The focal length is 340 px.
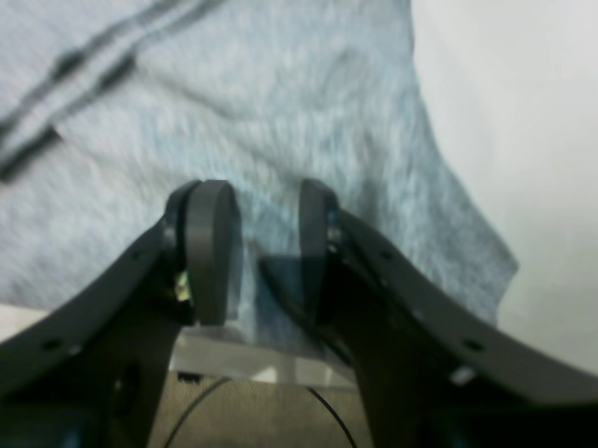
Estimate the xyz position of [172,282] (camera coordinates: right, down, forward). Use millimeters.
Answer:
(-31, 14, 83)

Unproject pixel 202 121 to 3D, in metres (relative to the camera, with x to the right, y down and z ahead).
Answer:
(-0.034, -0.036, 0.118)

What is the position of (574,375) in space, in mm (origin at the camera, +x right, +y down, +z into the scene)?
(39, 21, 50)

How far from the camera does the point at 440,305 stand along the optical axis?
65mm

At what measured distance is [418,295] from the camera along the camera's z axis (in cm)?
6.7

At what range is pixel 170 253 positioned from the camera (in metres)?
0.080

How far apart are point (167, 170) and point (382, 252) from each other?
80 millimetres

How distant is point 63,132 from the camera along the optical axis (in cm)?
11.7

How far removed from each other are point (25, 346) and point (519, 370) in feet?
0.247

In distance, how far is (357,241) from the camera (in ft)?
0.270

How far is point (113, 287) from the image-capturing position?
0.068 m

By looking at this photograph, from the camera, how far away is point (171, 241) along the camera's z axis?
0.080m

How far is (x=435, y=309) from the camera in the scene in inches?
2.51

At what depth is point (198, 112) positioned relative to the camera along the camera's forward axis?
11.8 centimetres
